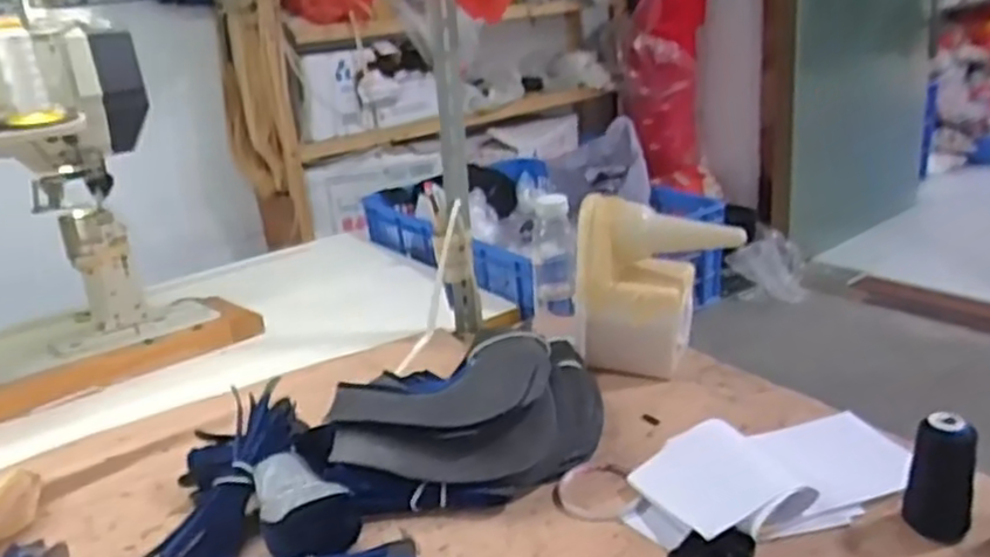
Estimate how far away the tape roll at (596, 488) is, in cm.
77.0
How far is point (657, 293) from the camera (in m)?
0.918
